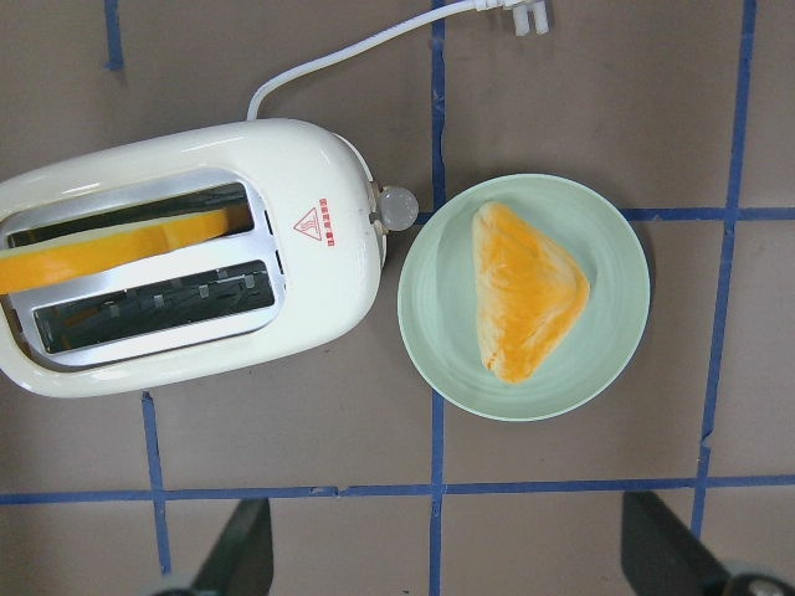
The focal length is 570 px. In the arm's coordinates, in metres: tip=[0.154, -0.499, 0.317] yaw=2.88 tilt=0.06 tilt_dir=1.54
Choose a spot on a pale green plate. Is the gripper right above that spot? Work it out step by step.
Pale green plate: pixel (609, 312)
Spot straight below the gripper: (411, 316)
Gap right in the picture: about 0.161 m
Gap up in the picture: about 0.000 m
Picture right, in the arm's axes = (cos(yaw), sin(yaw)) = (cos(2.88), sin(2.88)) = (-0.966, 0.259)
Picture up, in the arm's axes = (-sin(yaw), cos(yaw)) = (-0.259, -0.966)
Move = gap right * picture right + gap up * picture up = 0.161 * (-0.966, 0.259) + 0.000 * (-0.259, -0.966) = (-0.156, 0.042) m
New position = tip + move = (0.154, -0.499) + (-0.156, 0.042) = (-0.002, -0.457) m
Distance to move = sqrt((-0.156)^2 + 0.042^2) = 0.162 m
Lined up (within 0.02 m)? 0.162 >= 0.02, so no
